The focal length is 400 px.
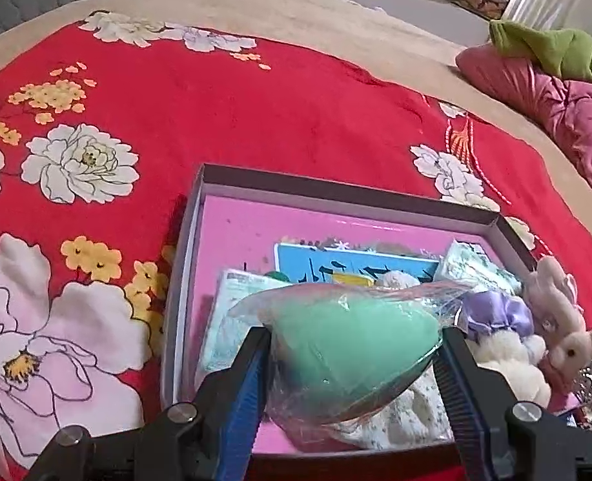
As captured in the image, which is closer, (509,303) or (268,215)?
(509,303)

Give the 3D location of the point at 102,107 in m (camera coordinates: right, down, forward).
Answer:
(-0.202, -0.132, 0.356)

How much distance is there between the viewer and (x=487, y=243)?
1.254ft

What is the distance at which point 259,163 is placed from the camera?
1.219 ft

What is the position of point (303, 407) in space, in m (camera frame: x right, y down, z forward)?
(0.001, 0.046, 0.104)

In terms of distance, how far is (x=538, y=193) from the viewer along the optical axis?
52.1cm

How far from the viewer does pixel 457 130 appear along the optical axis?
23.49 inches

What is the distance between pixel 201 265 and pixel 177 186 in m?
0.08

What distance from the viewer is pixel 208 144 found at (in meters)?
0.37

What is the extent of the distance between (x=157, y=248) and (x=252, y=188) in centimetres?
10.3

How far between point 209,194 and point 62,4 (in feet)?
2.32

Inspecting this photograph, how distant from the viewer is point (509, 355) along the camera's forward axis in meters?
0.22

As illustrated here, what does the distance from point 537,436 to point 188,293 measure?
0.715 feet

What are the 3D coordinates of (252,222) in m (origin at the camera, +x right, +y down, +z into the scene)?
(-0.035, -0.014, 0.314)

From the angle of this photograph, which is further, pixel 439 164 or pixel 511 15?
pixel 511 15

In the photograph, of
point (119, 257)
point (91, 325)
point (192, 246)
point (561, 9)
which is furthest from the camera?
point (561, 9)

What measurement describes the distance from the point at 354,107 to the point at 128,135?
1.029ft

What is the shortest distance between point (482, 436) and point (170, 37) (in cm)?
62.6

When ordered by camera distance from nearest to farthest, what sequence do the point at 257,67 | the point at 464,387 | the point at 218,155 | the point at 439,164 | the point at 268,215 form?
1. the point at 464,387
2. the point at 268,215
3. the point at 218,155
4. the point at 439,164
5. the point at 257,67

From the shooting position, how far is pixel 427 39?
1.36 m

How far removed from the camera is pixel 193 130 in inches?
14.92

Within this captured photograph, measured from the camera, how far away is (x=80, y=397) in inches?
6.52

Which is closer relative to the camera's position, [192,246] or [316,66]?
[192,246]
